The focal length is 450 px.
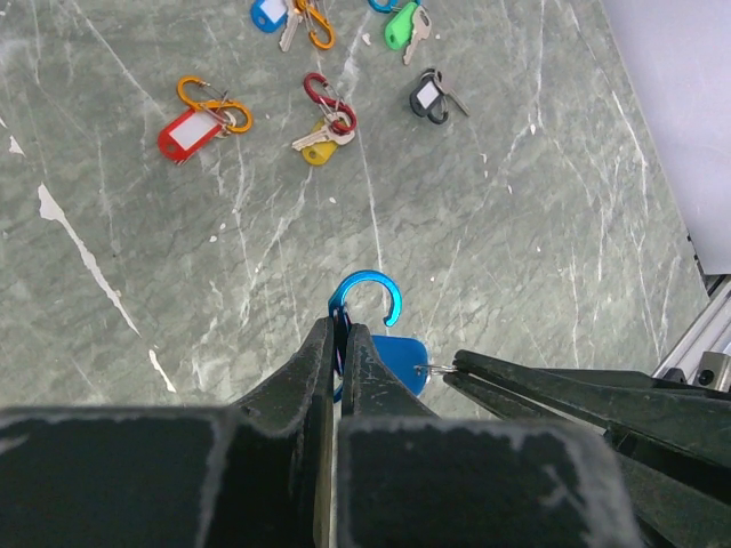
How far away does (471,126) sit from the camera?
411 mm

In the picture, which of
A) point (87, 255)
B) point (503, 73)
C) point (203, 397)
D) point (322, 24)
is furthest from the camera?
point (503, 73)

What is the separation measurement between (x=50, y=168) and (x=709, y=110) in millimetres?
684

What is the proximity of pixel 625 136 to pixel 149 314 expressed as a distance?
21.38 inches

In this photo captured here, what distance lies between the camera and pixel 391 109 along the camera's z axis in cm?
37.1

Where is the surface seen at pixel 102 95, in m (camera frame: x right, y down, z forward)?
(-0.160, -0.111, 0.271)

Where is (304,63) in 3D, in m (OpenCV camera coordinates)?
(-0.045, -0.161, 0.336)

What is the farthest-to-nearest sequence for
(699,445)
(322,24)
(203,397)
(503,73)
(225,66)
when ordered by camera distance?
1. (503,73)
2. (322,24)
3. (225,66)
4. (203,397)
5. (699,445)

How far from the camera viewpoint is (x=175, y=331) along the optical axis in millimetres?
282

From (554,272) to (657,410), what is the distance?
1.171ft

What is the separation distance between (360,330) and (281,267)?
0.20 m

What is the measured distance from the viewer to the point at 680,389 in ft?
0.52

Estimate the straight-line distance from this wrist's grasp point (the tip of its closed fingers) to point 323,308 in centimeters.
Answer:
18.4

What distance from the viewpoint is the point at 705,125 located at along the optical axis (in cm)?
55.3

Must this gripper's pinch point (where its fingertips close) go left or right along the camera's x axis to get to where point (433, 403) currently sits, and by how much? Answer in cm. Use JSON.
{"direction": "right", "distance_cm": 5.6}

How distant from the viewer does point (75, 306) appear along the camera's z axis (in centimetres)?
25.8

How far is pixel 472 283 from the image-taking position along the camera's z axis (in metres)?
0.40

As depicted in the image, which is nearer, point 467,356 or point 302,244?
point 467,356

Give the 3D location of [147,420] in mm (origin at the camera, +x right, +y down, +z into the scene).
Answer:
(-17, 11, 34)

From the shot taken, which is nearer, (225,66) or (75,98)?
(75,98)

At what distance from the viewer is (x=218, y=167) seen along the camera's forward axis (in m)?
0.30

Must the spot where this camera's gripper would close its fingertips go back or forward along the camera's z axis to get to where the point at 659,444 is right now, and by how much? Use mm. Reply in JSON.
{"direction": "back", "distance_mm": 37}

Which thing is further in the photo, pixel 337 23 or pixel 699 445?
pixel 337 23

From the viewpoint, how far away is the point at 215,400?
0.29m

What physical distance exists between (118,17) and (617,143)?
510 mm

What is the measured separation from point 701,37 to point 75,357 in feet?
2.29

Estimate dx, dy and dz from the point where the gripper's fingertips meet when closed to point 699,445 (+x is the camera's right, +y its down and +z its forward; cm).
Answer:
(8.1, 2.3, -4.1)
